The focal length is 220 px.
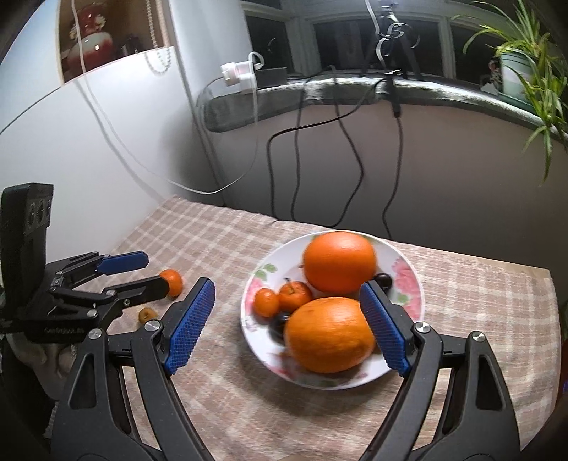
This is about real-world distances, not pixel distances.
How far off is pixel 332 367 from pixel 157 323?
11.7cm

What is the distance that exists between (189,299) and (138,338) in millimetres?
34

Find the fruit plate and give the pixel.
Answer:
(256, 283)

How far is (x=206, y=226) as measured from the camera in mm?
380

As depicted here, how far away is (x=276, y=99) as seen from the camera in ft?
1.21

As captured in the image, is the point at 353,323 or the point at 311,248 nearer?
the point at 353,323

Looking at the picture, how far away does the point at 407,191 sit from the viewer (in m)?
0.35

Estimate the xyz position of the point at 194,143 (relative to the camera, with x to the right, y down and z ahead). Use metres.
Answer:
(-0.252, -0.224, 0.538)

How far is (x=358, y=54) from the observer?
0.80 metres

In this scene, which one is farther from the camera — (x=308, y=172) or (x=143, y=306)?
(x=308, y=172)

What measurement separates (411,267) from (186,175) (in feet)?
1.83

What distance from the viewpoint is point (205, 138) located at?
1.780 feet

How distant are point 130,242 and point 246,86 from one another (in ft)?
1.34

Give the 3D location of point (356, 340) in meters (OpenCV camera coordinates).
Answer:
(0.047, 0.077, 0.125)

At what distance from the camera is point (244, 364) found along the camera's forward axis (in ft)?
0.60

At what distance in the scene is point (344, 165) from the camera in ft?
1.29

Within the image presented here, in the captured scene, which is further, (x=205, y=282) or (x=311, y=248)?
(x=311, y=248)

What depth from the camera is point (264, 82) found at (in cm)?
36.7
